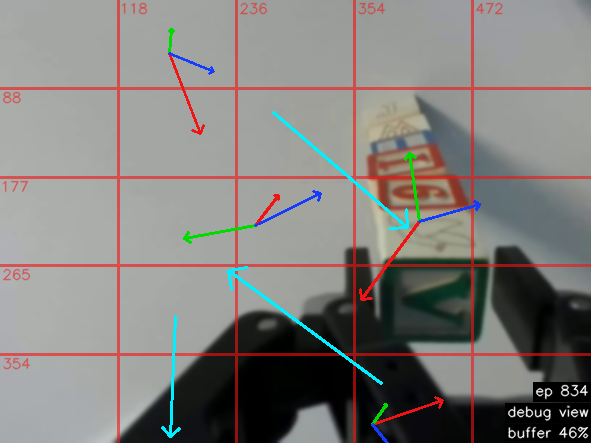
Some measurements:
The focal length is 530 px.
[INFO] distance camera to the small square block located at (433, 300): 158 mm
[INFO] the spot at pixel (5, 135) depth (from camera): 333 mm
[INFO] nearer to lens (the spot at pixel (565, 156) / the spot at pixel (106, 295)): The spot at pixel (565, 156)
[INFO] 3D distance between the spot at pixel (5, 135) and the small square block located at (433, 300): 287 mm
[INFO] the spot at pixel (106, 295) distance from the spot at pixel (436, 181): 282 mm
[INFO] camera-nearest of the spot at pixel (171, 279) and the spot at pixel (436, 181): The spot at pixel (436, 181)
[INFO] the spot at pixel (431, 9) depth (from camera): 275 mm
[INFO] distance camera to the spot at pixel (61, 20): 296 mm
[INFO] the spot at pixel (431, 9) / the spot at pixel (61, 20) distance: 198 mm
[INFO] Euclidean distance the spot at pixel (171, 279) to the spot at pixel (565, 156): 271 mm
